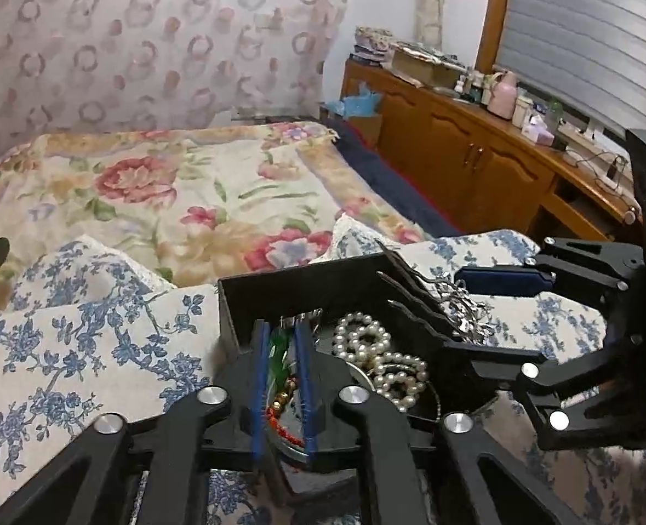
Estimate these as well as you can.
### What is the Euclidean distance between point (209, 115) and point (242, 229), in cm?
Just about 140.1 cm.

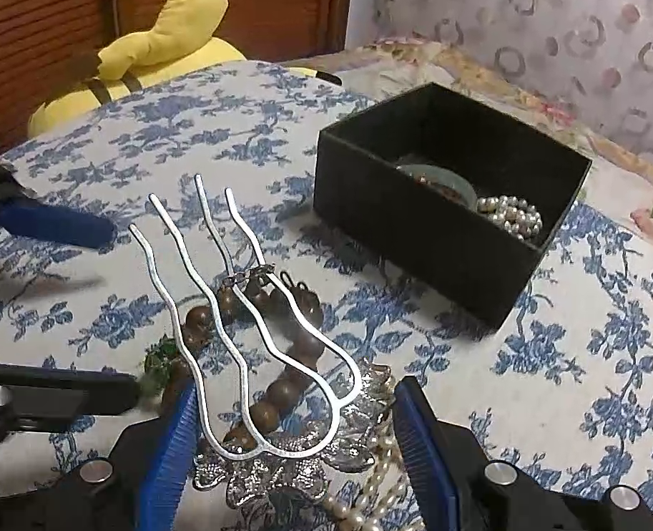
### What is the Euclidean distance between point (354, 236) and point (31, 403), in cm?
Just about 18.8 cm.

